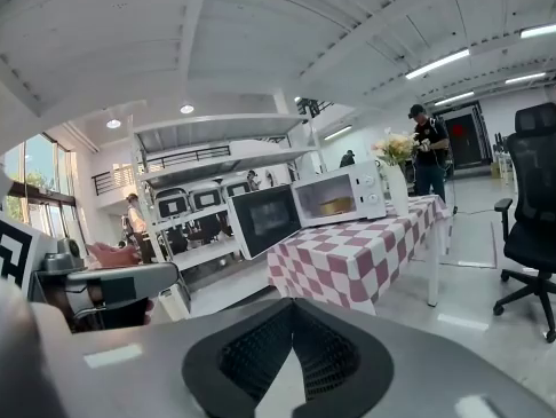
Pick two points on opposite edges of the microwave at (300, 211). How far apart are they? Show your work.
Physical span ≈ 59.0 cm
Endpoints: (233, 229), (381, 191)
Span in pixels = √((381 − 233)² + (229 − 191)²) = 153 px
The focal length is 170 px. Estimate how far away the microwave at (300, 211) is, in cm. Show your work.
Distance from the camera = focal length × physical span / span in pixels = 170 × 59.0 / 153 = 65.6 cm
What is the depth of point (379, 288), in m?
0.501
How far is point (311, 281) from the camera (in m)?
0.647
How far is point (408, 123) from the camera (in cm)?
370.2
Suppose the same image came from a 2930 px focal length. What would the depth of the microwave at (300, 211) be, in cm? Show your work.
Distance from the camera = focal length × physical span / span in pixels = 2930 × 59.0 / 153 = 1129.9 cm
